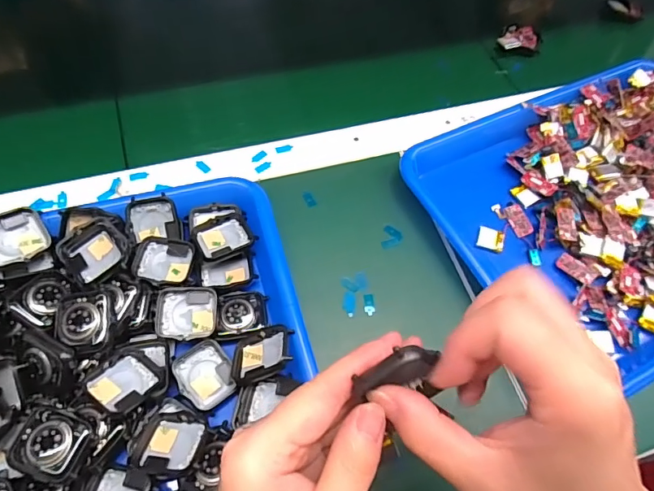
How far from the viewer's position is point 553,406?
163 mm

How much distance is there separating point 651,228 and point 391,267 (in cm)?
22.5

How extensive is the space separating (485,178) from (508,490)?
0.990 feet

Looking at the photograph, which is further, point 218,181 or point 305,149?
point 305,149

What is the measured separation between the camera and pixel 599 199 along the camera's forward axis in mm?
397

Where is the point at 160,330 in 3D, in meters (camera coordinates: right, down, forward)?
(-0.118, 0.060, 0.318)

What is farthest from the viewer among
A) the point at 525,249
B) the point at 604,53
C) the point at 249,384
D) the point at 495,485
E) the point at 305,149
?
the point at 604,53

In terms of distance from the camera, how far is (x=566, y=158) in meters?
0.42

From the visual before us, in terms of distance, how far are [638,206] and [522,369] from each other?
0.31 metres

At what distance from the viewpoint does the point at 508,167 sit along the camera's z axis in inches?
16.79

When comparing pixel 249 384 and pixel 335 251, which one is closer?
pixel 249 384

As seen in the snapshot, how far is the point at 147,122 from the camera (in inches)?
16.88

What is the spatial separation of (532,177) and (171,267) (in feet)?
1.06

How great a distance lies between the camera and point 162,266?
345mm

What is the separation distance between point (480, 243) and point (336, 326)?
143mm

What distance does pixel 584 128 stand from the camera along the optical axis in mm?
436

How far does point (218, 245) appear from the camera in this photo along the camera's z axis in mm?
355

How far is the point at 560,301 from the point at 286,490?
0.14m

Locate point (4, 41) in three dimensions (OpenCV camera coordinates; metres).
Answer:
(-0.710, -0.448, 0.979)

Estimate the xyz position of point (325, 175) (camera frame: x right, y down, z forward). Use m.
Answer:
(-0.002, -0.065, 0.417)

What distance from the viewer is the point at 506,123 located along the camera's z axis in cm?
43.3

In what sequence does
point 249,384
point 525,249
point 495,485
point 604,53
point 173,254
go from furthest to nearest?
point 604,53
point 525,249
point 173,254
point 249,384
point 495,485

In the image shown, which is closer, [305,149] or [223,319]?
[223,319]
